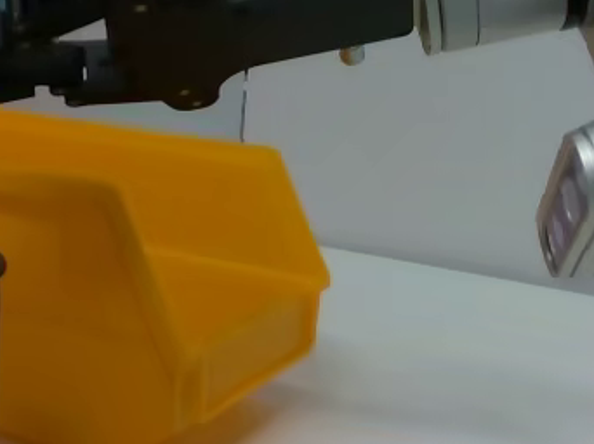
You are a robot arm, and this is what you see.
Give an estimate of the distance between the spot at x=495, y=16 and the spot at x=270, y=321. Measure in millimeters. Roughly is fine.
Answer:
roughly 193 millimetres
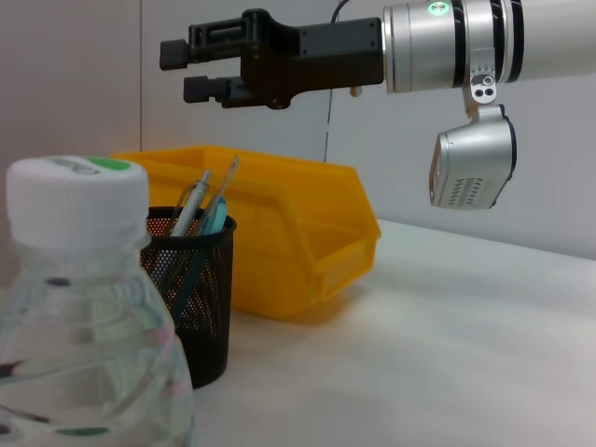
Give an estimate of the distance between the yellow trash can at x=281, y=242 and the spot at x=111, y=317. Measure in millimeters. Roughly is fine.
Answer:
roughly 314 millimetres
